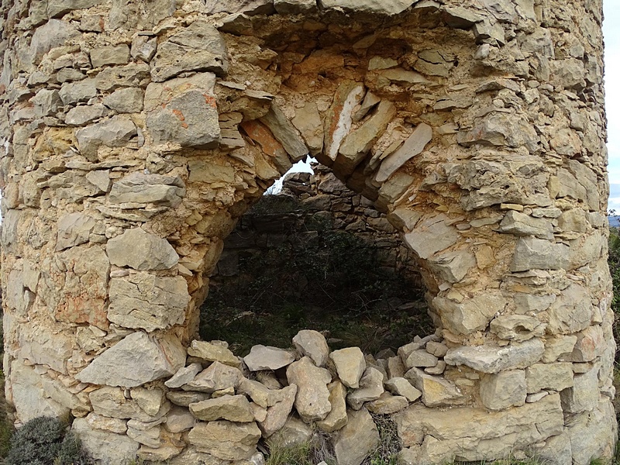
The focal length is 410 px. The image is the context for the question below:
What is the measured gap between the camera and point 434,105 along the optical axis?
3164mm

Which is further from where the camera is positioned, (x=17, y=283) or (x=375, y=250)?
(x=375, y=250)

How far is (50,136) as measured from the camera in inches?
114

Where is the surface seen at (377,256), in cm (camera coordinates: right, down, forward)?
(104, 37, 636)

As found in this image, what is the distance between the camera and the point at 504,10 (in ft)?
9.55

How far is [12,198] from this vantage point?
3.30 metres

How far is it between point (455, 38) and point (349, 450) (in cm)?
302

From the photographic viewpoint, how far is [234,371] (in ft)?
9.48

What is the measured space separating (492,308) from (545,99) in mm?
1590

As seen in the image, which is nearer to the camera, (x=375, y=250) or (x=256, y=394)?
(x=256, y=394)

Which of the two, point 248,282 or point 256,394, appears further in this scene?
point 248,282

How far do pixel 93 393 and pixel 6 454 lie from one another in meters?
1.00

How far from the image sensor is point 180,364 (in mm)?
2787

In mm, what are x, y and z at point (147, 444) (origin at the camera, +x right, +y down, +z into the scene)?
(-1050, 1371, 2652)

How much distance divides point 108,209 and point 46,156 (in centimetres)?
74

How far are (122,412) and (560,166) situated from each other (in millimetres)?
3561

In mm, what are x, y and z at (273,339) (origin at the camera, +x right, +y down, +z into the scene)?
(-414, 1226, 4715)

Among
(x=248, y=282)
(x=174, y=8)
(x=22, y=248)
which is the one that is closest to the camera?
(x=174, y=8)

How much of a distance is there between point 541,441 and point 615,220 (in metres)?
5.04

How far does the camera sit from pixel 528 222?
9.43ft

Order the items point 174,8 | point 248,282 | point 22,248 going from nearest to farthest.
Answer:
point 174,8
point 22,248
point 248,282

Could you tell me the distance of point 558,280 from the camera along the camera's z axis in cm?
294

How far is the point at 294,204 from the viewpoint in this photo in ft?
22.9
